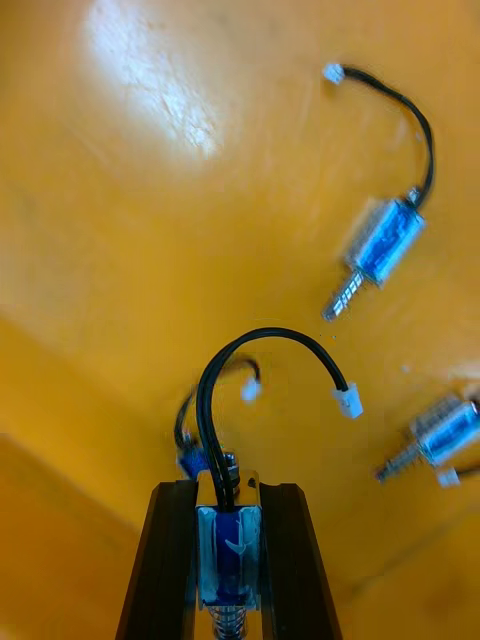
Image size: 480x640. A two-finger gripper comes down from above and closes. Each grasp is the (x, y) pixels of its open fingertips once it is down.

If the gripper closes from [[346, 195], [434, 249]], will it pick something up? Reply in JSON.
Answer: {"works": true}

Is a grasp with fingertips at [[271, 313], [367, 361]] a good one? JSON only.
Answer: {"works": false, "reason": "misses"}

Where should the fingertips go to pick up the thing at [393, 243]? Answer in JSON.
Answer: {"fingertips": [[323, 241], [399, 288]]}

